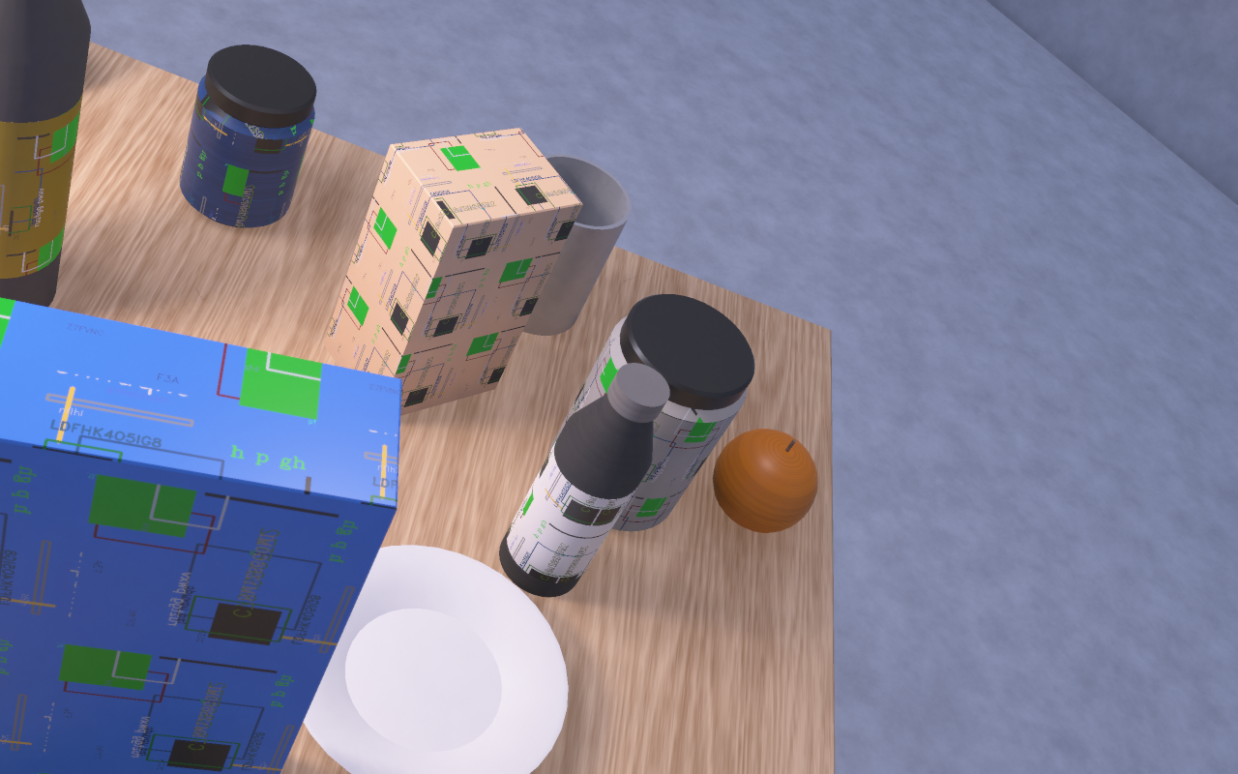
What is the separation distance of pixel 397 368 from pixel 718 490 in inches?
8.73

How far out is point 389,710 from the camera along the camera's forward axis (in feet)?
2.295

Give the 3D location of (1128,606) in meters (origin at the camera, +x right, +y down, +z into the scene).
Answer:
(0.742, 0.319, 1.969)

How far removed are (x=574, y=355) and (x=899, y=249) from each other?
1551mm

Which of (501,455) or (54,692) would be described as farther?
(501,455)

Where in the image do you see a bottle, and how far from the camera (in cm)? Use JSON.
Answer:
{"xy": [584, 484], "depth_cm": 72.1}

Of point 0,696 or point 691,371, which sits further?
point 691,371

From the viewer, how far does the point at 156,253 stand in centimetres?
85.5

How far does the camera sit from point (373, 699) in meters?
0.700

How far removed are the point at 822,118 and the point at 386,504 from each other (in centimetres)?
226.7

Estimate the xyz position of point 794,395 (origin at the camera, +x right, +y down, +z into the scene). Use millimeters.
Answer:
(130, 6, 1003)

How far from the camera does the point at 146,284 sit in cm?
83.5

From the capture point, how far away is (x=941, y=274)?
237.9 cm

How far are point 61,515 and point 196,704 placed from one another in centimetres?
12.3

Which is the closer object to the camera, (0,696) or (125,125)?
(0,696)

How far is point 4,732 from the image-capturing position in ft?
1.725

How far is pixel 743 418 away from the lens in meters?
0.964

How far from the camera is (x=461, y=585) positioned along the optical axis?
0.759 metres

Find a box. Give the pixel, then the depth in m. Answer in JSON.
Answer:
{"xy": [451, 263], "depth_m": 0.746}
